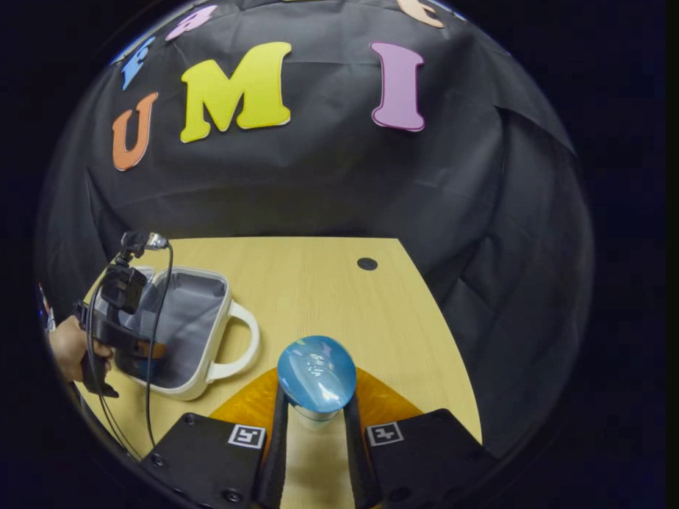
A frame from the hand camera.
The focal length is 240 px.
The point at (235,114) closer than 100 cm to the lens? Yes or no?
yes
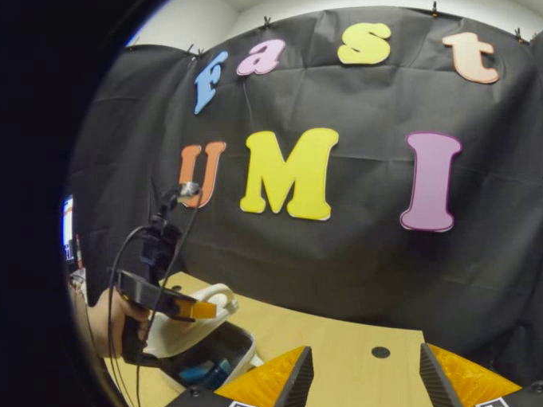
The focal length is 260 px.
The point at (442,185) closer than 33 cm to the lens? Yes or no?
no
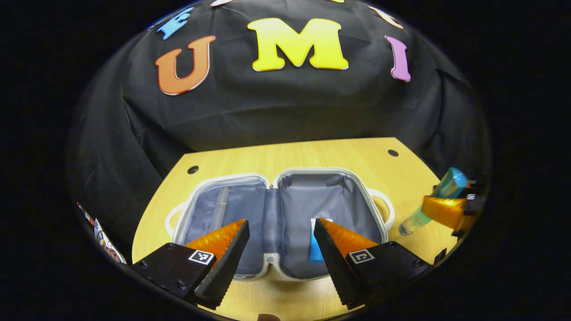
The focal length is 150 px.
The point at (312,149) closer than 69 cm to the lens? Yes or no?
yes
